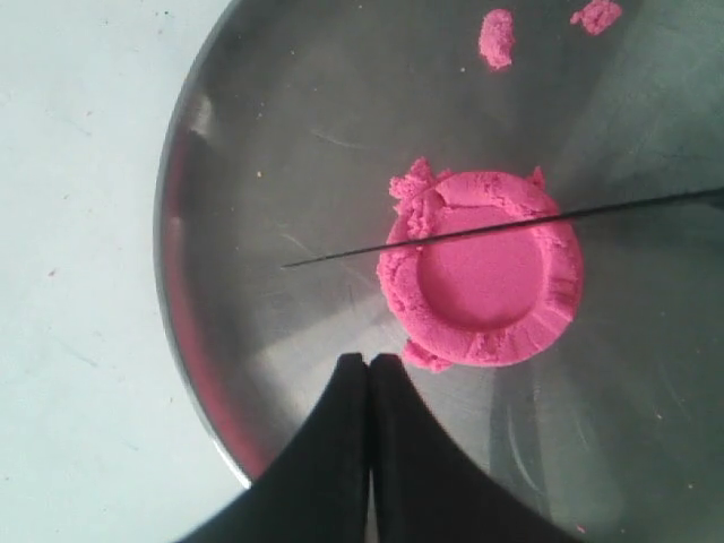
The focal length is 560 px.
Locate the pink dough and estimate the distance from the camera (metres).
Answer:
[483,269], 0.176 metres

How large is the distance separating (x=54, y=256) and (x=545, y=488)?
20.7 cm

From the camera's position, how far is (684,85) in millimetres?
192

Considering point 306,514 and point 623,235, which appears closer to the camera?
point 306,514

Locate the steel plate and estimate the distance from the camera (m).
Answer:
(226,226), 0.211 m

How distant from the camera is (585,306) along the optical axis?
19.4 cm

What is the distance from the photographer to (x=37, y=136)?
0.235 m

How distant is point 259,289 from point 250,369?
30mm

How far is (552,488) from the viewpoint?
19.2 cm

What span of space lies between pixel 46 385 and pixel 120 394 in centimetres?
3.2

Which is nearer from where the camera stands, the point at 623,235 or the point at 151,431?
the point at 623,235

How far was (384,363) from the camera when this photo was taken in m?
0.110

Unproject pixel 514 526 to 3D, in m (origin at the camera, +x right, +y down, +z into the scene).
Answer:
(0.017, 0.030, 0.061)

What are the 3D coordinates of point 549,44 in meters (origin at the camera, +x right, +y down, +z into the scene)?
(0.067, -0.071, 0.198)

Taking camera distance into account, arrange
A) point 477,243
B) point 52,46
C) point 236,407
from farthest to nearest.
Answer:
1. point 52,46
2. point 236,407
3. point 477,243

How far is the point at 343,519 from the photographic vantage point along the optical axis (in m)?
0.063

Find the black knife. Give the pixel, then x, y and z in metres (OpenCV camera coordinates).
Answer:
(497,226), at (0.043, -0.006, 0.176)

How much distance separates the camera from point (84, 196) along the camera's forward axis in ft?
0.751

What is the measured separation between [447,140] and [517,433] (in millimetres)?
106

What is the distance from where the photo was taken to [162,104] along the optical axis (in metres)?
0.227
